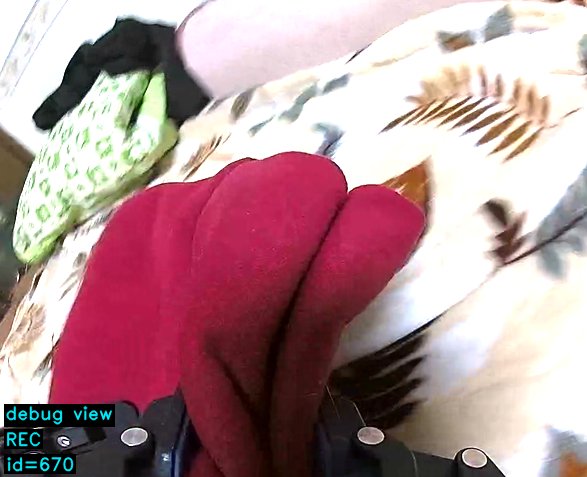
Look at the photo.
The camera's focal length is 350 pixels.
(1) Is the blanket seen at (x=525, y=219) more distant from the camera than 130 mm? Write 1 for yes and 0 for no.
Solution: 1
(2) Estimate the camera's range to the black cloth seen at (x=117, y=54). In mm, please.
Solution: The depth is 553 mm.
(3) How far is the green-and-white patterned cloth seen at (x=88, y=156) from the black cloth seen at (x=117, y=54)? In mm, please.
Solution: I'd say 224 mm.
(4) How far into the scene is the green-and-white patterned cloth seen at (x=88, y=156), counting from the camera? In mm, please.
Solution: The camera is 519 mm from the green-and-white patterned cloth seen at (x=88, y=156).
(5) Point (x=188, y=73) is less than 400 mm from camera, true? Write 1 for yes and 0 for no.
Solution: 0
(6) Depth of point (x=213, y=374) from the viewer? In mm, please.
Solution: 82 mm.
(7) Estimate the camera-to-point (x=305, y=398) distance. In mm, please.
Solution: About 81 mm.
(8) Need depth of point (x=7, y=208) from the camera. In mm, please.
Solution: About 947 mm from the camera.
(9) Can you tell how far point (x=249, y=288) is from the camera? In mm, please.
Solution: That's 90 mm.
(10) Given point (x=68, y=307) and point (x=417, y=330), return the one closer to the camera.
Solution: Point (x=417, y=330) is nearer.
